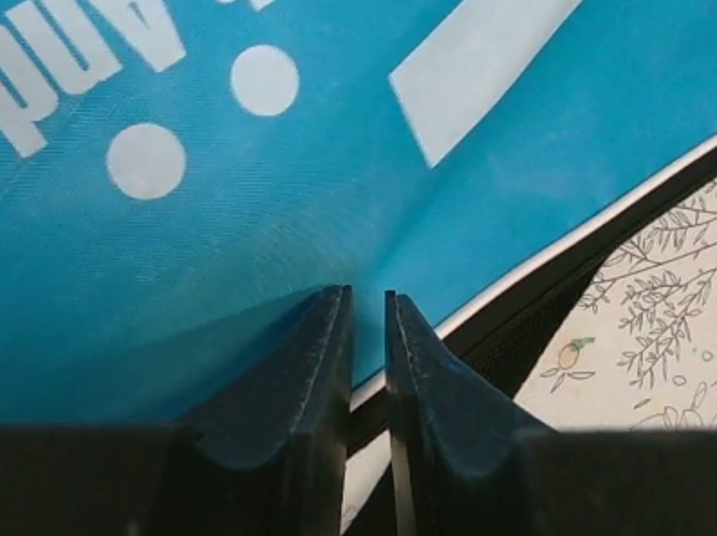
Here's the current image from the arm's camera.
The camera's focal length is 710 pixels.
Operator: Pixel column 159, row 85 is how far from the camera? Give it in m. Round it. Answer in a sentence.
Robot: I'd estimate 0.13 m.
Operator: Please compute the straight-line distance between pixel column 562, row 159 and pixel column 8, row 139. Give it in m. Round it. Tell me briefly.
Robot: Approximately 0.12 m.
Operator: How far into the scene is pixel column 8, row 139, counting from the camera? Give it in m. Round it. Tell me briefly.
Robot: Roughly 0.12 m from the viewpoint.
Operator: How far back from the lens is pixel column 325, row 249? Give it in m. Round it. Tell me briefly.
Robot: 0.15 m or so.
